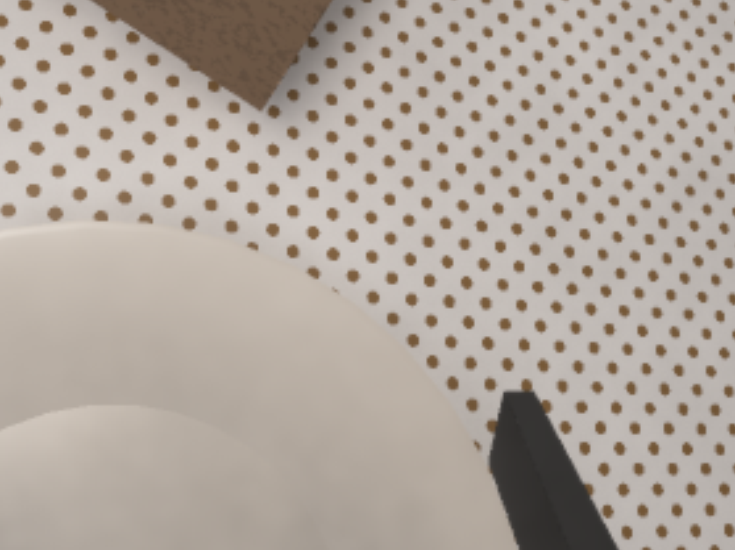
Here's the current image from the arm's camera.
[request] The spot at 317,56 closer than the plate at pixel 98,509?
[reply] no
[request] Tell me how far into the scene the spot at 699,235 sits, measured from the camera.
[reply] The depth is 333 mm.
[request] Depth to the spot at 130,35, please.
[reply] Close to 259 mm.
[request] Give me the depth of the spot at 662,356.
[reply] It's 315 mm away.
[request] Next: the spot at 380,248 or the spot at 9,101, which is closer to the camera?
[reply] The spot at 9,101 is closest.
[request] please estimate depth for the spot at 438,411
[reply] Its depth is about 253 mm.
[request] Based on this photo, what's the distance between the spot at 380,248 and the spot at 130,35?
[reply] roughly 117 mm
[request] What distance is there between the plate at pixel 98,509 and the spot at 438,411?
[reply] Somewhere around 111 mm.
